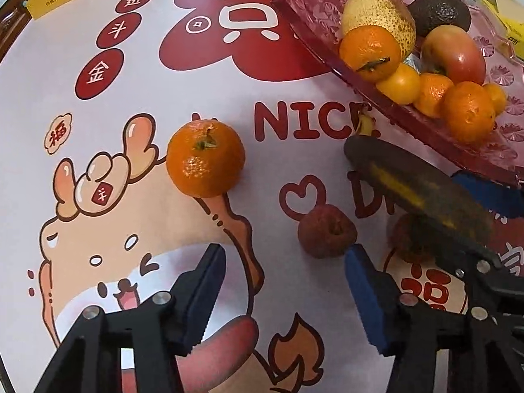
Query: dist the apple near (450, 53) to the tangerine near (205, 161)?
Result: approximately 19.9 centimetres
Query: need width of the tangerine near (205, 161)
Result: approximately 4.3 centimetres
Query: What's farther from the viewpoint: the apple near (450, 53) or the tangerine near (205, 161)?
Result: the apple
